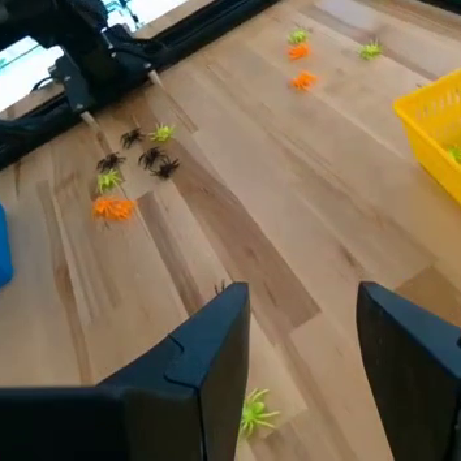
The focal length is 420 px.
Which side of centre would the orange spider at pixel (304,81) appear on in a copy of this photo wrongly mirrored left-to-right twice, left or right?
Right
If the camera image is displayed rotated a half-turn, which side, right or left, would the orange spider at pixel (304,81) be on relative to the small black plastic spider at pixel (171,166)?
Left
